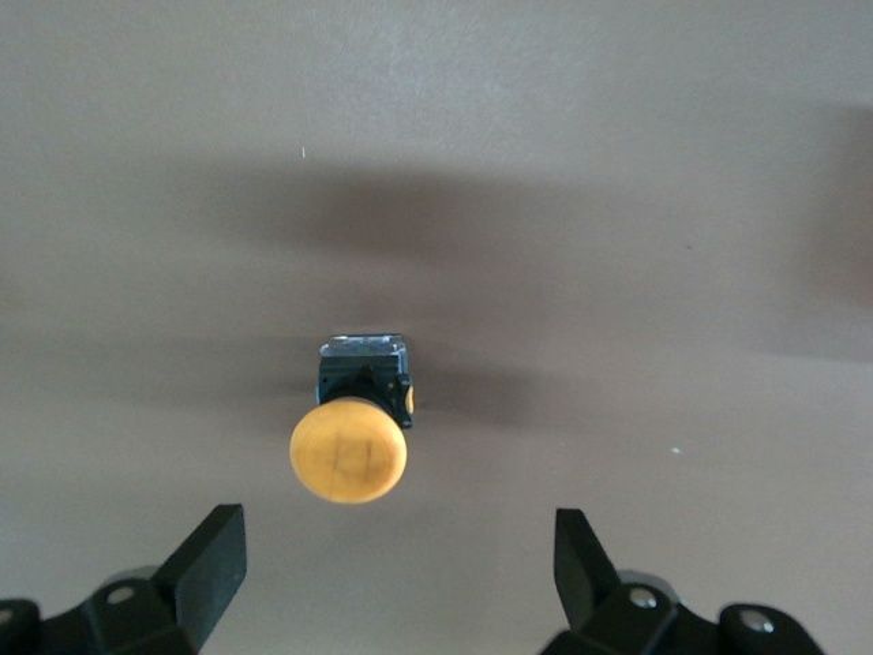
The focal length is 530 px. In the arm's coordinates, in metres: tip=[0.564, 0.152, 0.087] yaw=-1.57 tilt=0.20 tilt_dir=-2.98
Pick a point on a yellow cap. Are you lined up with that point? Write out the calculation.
Yellow cap: pixel (347, 449)
Spot straight below the gripper: (407, 434)
Gap right in the image ~ -0.018 m
Gap up in the image ~ 0.016 m, after correcting for the viewing angle (in raw pixels, the point is below the landing spot)
Image right, in the arm's axes = (cos(yaw), sin(yaw)) = (cos(-1.57), sin(-1.57)) = (0.001, -1.000)
Image up, in the arm's axes = (-sin(yaw), cos(yaw)) = (1.000, 0.001)
Move = gap right * image right + gap up * image up = -0.018 * (0.001, -1.000) + 0.016 * (1.000, 0.001) = (0.016, 0.018) m
Target = tip + move = (0.564, 0.152) + (0.016, 0.018) = (0.580, 0.170) m
Distance to move = sqrt(0.016**2 + 0.018**2) = 0.024 m
Lined up (within 0.02 m)? 0.024 >= 0.02, so no
